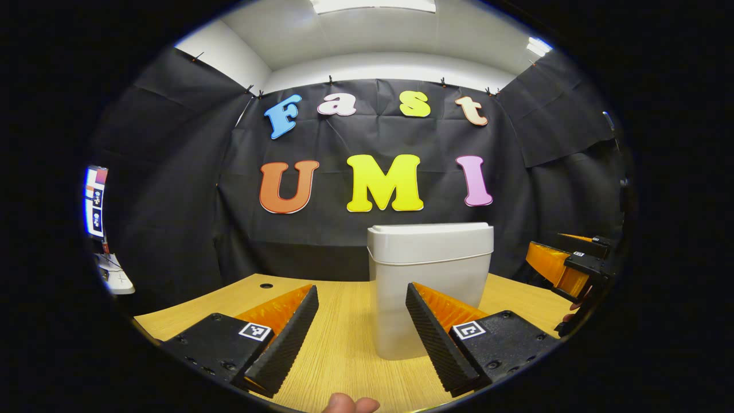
Input: What's the camera depth reading for the surface at [249, 195]?
A: 299.4 cm
B: 119.9 cm
C: 189.5 cm
D: 75.9 cm
Output: D
Input: Please verify whether the lens is less than 130 cm from the surface at [473, 186].
A: Yes
B: No
Output: A
Input: The surface at [301, 168] — depth?
A: 80.1 cm
B: 38.6 cm
Output: A
Input: At what distance from the camera does the surface at [481, 135] appear?
A: 77.7 cm
B: 149.6 cm
Output: A
Input: Judging from the image, how far is the surface at [473, 186] from the surface at [502, 209]?
A: 20.2 cm
B: 36.0 cm
Output: A
Input: Tell me the distance from the viewpoint to the surface at [250, 238].
A: 73.1 cm
B: 104.2 cm
Output: A
Input: Quick check: how far is the surface at [481, 135] from the surface at [250, 238]?
A: 132.4 cm
B: 217.9 cm
Output: A
